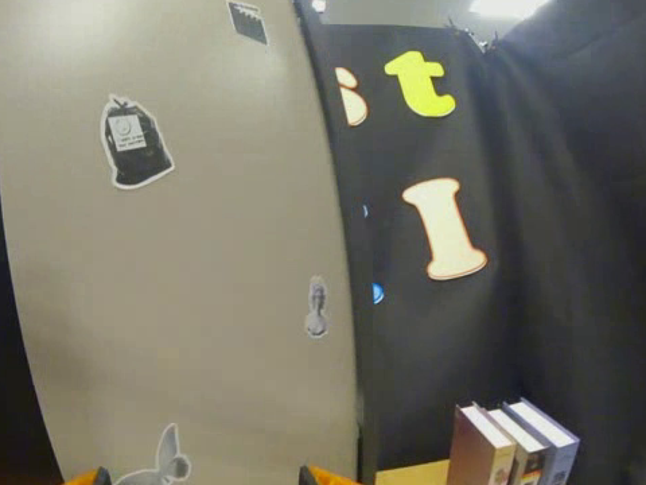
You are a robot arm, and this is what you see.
Prompt: Can you tell how far the surface at (237, 328) is from the camera?
(1) 12.6cm
(2) 23.3cm
Response: 2

Prompt: Can you tell how far the surface at (320, 33) is from the camera?
(1) 20.9cm
(2) 37.9cm
(3) 69.0cm
Response: 2

Prompt: Can you tell how far the surface at (183, 135) is from the camera?
(1) 9.5cm
(2) 20.9cm
(3) 6.4cm
(4) 14.1cm
Response: 2

Prompt: Can you tell how far the surface at (407, 191) is from the camera?
(1) 580.1cm
(2) 107.0cm
(3) 188.0cm
(4) 330.2cm
Response: 2

Prompt: Can you tell how far the surface at (551, 329) is from the camera?
(1) 13.3cm
(2) 25.3cm
(3) 48.1cm
(4) 91.4cm
Response: 4

Prompt: Can you tell how far the surface at (510, 259) is from the camera?
(1) 401.1cm
(2) 203.4cm
(3) 52.3cm
(4) 103.1cm
Response: 4

Prompt: how far is the surface at (237, 328) from the surface at (183, 135) in real life
(1) 110.4cm
(2) 53.2cm
(3) 25.6cm
(4) 12.4cm
Response: 4

Prompt: does the camera sit more than 30cm from the surface at (19, 113)
(1) No
(2) Yes
Response: 1

